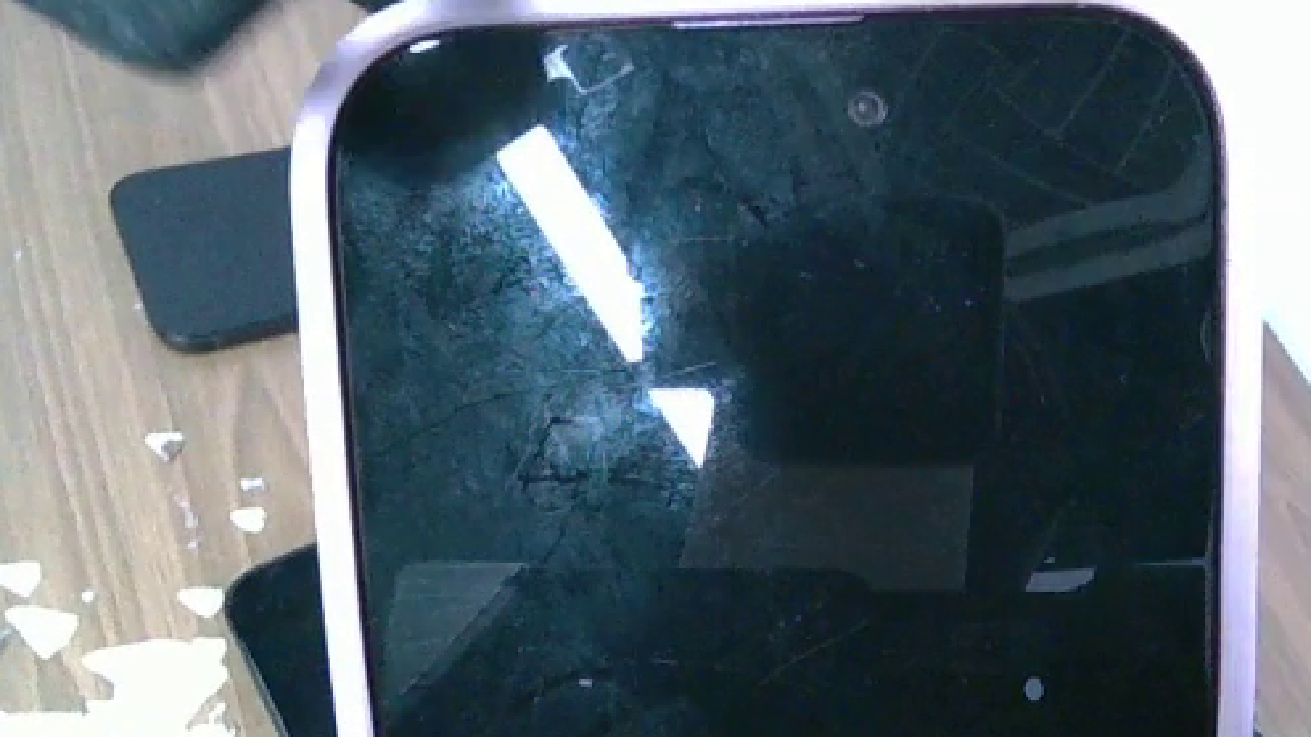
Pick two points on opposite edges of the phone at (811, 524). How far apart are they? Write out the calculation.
True size ≈ 7.3 cm
Opposite edges: (317, 527), (1253, 522)
Apparent size = √((1253 − 317)² + (527 − 522)²) = 936 px
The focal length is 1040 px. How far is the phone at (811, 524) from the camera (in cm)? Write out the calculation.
Distance = focal length × true size ÷ apparent size = 1040 × 7.3 ÷ 936 = 8.1 cm
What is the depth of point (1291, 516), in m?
0.45
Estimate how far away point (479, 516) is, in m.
0.08
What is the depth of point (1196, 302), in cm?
7.8
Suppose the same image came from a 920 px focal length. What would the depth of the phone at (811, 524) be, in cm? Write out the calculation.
Distance = focal length × true size ÷ apparent size = 920 × 7.3 ÷ 936 = 7.2 cm
